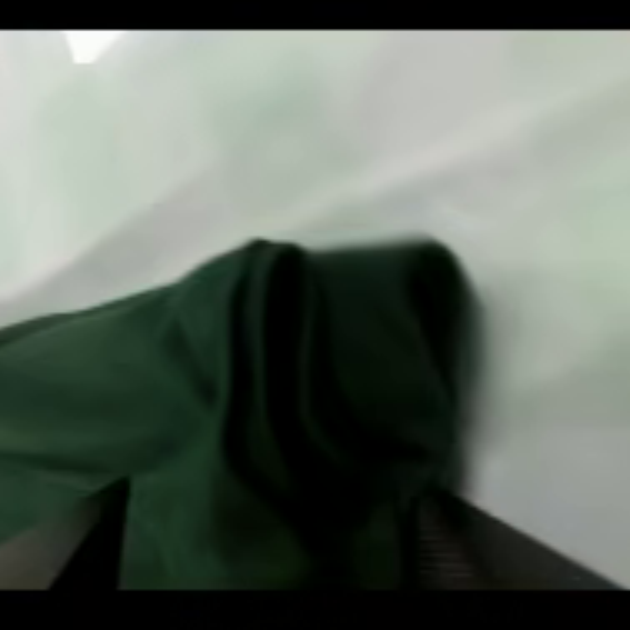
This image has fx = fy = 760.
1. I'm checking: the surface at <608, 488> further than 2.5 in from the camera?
Yes.
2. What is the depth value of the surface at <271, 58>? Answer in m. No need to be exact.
0.17 m.
